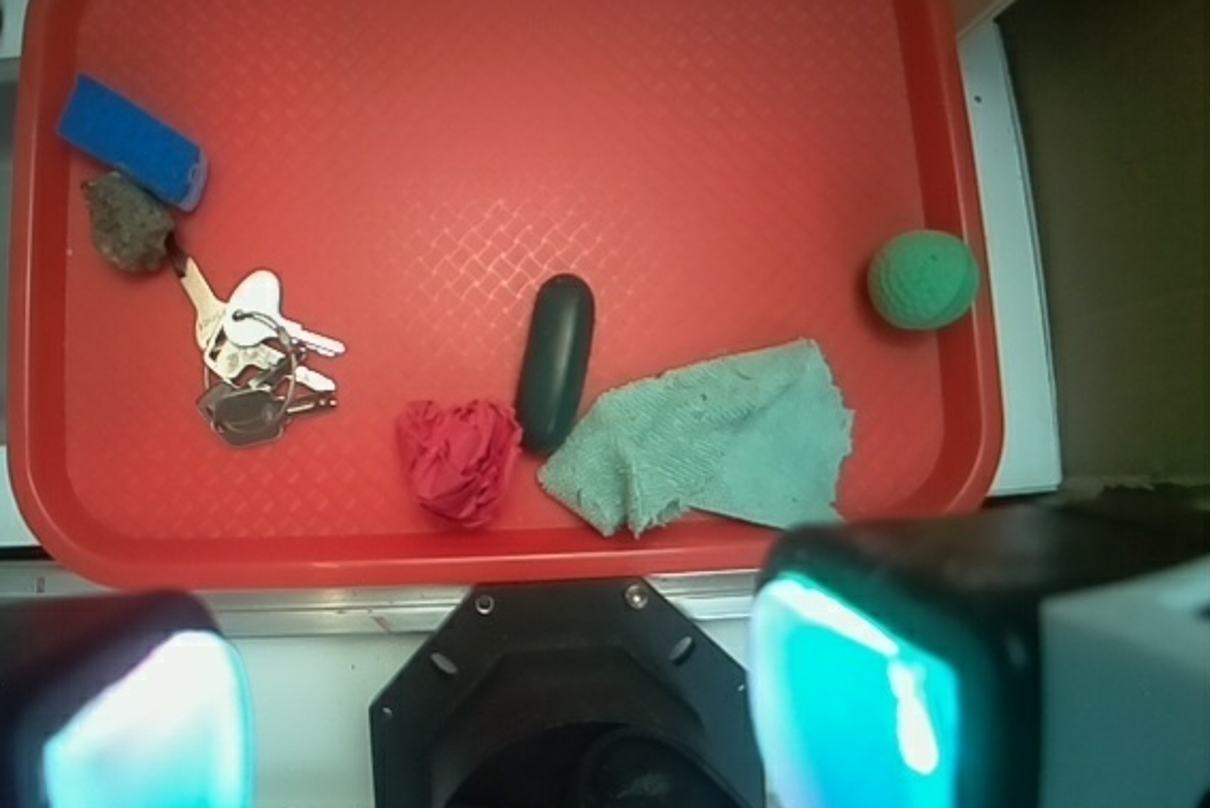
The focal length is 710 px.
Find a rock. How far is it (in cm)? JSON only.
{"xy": [131, 220], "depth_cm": 26.9}
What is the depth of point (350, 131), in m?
0.30
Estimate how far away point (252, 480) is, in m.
0.28
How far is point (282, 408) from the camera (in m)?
0.28
